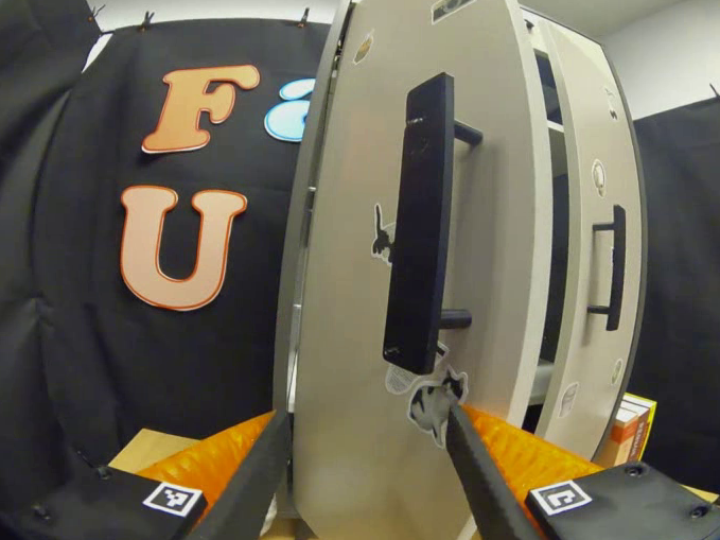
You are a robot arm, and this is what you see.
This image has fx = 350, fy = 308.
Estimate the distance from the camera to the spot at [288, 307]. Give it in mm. 343 mm
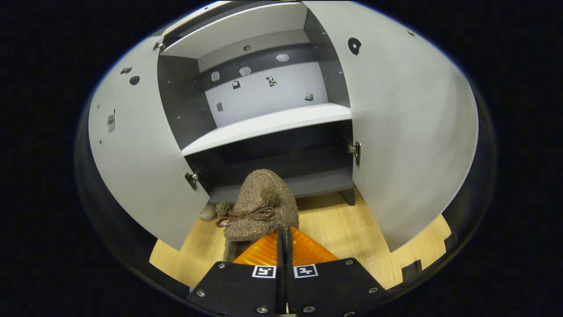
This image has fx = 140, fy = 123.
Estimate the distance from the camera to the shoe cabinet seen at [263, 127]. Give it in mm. 316 mm
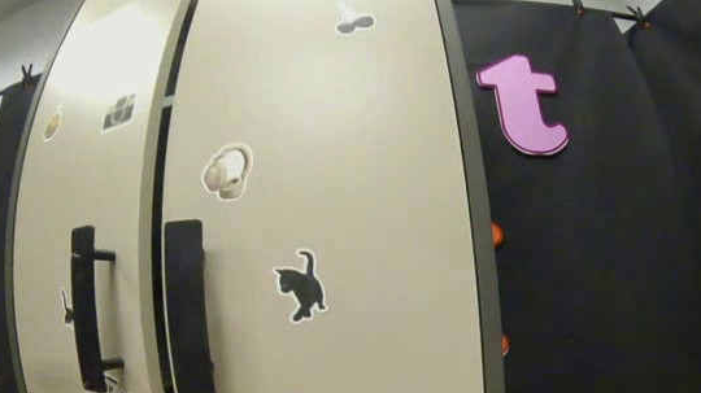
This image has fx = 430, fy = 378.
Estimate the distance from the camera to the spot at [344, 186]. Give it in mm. 337 mm
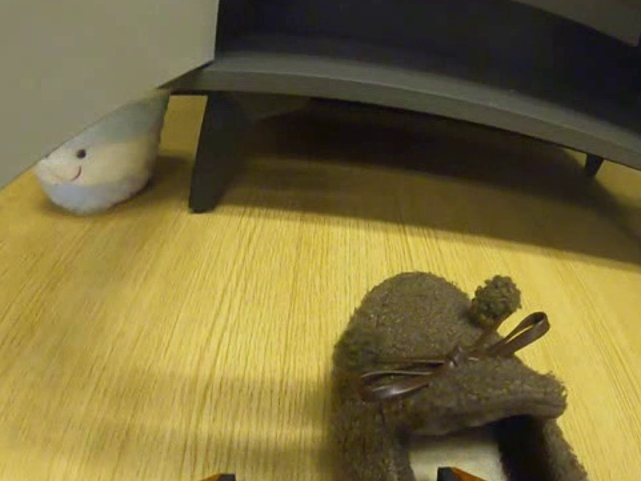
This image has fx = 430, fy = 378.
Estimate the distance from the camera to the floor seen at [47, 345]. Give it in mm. 208 mm
